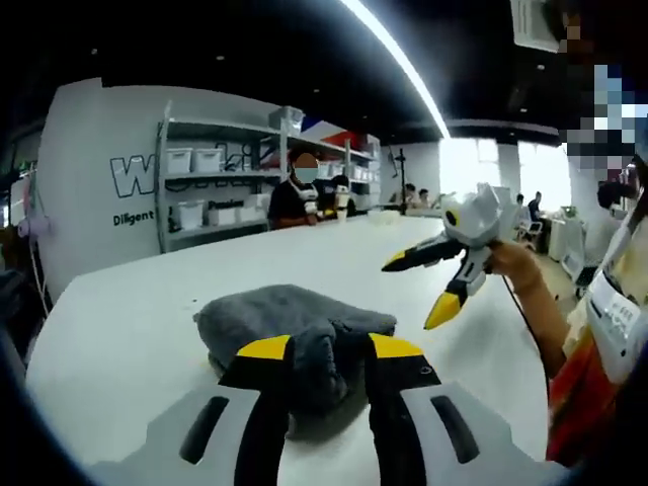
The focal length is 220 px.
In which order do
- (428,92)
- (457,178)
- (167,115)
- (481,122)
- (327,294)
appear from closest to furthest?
(327,294), (167,115), (428,92), (481,122), (457,178)

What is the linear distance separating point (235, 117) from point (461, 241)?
3261 millimetres

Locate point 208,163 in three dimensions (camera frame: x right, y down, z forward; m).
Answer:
(-1.204, -0.793, 1.812)

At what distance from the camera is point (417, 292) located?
1.358 ft

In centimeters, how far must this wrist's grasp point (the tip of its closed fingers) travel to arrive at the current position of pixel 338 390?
5.9

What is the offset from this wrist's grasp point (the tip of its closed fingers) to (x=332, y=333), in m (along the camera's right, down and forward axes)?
(0.006, 0.017, 0.026)

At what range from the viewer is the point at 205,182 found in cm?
236.0

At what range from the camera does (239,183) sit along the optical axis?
2.79 m

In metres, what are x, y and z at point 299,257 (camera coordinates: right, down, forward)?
(-0.094, 0.050, 0.700)

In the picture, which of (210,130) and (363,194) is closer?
(210,130)

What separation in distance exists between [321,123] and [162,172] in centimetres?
356.4

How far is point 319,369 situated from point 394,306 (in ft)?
0.88

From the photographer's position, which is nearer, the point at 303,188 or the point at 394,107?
the point at 303,188

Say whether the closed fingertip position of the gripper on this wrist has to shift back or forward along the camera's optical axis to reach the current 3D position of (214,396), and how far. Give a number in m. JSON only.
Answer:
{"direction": "back", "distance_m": 0.064}

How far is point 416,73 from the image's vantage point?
198.0 centimetres

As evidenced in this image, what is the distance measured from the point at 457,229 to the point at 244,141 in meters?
3.19

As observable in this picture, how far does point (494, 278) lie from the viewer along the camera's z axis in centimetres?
42.5

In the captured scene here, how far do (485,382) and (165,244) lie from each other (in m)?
2.21

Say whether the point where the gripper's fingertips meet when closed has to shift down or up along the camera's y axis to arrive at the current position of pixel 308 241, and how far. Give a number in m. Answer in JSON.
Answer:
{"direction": "up", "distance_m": 0.055}

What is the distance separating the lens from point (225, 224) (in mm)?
2134

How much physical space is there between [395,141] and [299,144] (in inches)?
157.46

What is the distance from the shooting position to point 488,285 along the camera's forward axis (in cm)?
39.7

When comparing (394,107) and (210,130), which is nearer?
(210,130)

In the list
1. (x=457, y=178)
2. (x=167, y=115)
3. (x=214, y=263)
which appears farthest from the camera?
(x=457, y=178)

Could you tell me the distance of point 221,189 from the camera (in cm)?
257.4

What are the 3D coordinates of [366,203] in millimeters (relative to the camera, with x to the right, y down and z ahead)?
(936, -972, 5175)

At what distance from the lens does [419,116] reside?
4151 mm
